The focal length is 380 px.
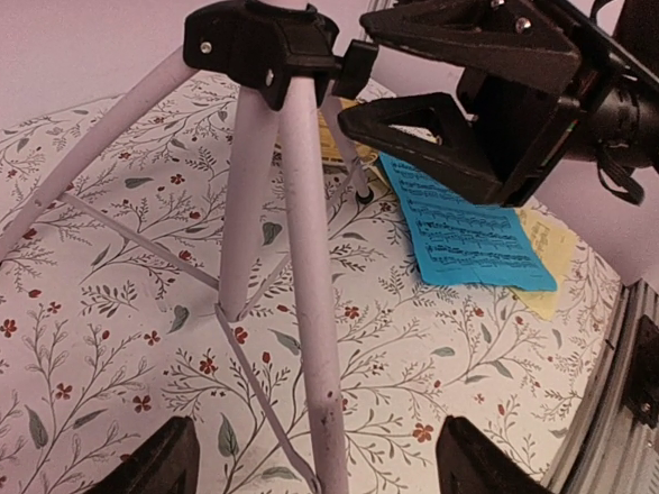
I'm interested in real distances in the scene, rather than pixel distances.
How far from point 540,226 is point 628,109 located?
0.420 metres

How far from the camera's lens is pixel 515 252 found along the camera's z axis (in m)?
0.459

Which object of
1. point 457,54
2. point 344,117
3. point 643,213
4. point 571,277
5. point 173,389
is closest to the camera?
point 457,54

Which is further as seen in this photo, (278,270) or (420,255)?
(420,255)

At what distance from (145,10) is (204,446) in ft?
1.748

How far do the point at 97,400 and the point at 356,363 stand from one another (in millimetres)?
206

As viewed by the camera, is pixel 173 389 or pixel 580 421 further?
pixel 580 421

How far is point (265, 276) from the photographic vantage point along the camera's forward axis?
1.121 ft

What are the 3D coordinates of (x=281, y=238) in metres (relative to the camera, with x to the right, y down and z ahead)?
(-0.048, -0.008, 0.376)

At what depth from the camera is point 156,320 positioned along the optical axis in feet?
0.924

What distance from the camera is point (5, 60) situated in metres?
0.319

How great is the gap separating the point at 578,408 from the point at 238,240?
0.381 m

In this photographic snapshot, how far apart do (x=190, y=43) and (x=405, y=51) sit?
7.8cm

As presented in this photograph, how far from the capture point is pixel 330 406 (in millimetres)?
127

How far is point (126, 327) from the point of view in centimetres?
26.9

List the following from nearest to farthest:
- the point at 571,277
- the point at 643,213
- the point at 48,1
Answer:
the point at 48,1 → the point at 571,277 → the point at 643,213

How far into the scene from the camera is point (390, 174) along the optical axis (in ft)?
1.618

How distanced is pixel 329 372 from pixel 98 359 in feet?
0.705

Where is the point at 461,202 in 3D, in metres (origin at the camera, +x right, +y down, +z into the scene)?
(0.183, -0.061, 0.505)

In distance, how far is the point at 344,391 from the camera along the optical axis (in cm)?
28.6

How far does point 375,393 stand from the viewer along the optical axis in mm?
291

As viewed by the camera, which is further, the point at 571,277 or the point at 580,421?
the point at 571,277

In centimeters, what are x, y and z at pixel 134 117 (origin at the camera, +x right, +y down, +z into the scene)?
(-8.8, -5.9, 15.0)
